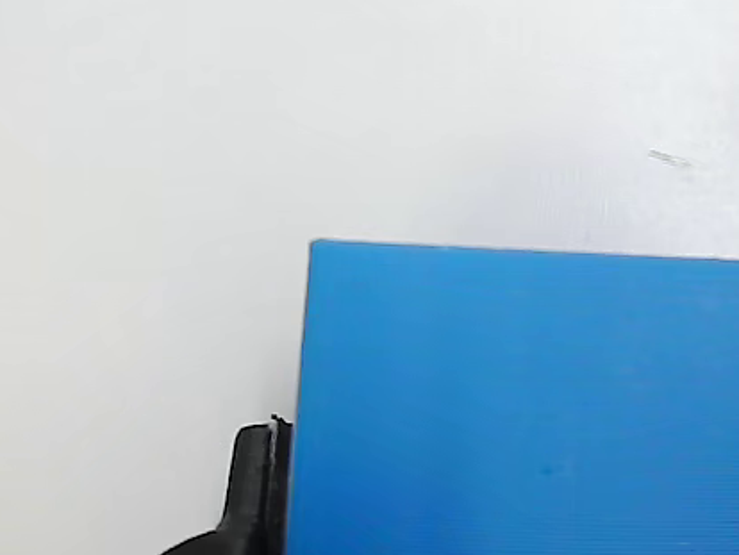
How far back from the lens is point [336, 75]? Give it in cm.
about 14.7 centimetres
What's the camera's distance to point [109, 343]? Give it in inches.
about 5.5 inches
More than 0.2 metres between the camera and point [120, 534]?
no
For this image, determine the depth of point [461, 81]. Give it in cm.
about 14.6 centimetres
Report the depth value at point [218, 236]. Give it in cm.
about 14.2 centimetres
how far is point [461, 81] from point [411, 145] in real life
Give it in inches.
about 0.4 inches
